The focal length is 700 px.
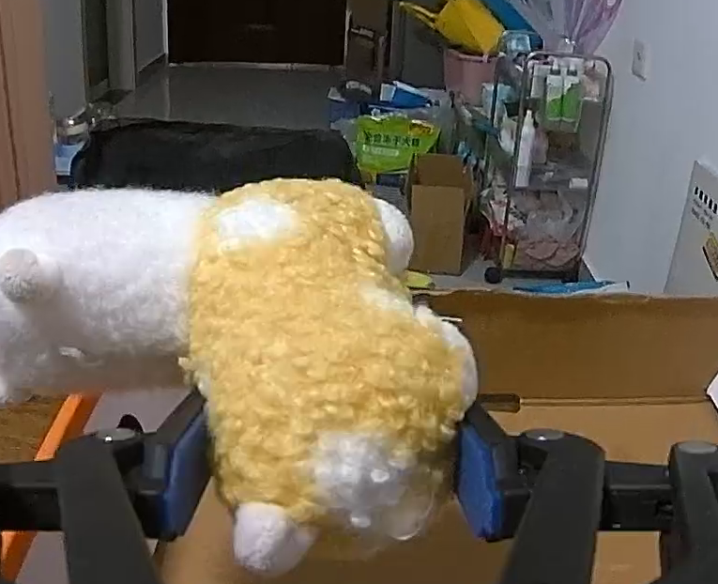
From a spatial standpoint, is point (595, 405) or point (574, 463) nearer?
point (574, 463)

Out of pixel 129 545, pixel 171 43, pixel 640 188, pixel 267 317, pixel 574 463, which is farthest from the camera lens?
pixel 171 43

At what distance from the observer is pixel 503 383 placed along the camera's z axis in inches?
14.32

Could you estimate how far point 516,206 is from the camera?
78.66 inches

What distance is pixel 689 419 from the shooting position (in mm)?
359

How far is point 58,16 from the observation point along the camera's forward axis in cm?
274.1

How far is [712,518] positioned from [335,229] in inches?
3.93

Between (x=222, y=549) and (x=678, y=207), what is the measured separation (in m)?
1.42

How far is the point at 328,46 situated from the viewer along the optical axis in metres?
4.50

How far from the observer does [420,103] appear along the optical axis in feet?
8.75

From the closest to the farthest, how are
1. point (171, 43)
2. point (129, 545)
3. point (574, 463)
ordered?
point (129, 545) < point (574, 463) < point (171, 43)

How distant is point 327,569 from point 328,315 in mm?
168

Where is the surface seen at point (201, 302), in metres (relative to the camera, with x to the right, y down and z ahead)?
(-0.032, 0.002, 0.143)

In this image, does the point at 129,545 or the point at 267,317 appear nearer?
the point at 129,545

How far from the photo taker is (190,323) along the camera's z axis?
145 mm

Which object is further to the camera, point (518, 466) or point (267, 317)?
point (267, 317)

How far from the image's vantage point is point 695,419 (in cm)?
36.0

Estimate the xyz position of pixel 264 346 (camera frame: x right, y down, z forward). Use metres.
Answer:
(-0.017, 0.010, 0.129)

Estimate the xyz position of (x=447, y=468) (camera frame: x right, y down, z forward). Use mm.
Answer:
(16, 33, 128)

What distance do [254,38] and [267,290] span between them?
468.3 centimetres

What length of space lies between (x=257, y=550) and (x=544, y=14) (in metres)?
2.58

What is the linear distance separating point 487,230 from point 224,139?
116.8 centimetres

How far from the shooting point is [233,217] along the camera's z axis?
153mm
